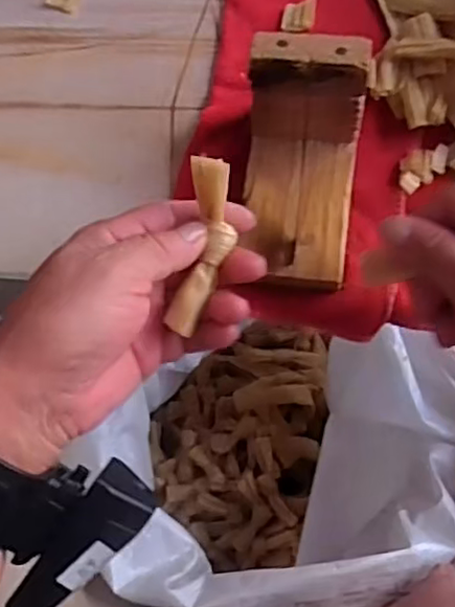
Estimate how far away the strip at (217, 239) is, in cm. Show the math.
Edges: (219, 159), (189, 337)
True size across the view ≈ 8.4 cm
Apparent size = √((219 - 189)² + (337 - 159)²) = 181 px
Focal length ≈ 680 px
Depth = focal length · true size / apparent size = 680 · 8.4 / 181 = 31.6 cm
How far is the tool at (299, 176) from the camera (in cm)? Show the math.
Edges: (313, 33), (288, 285)
True size across the view ≈ 13.3 cm
Apparent size = √((313 - 288)² + (285 - 33)²) = 253 px
Depth = focal length · true size / apparent size = 680 · 13.3 / 253 = 35.7 cm
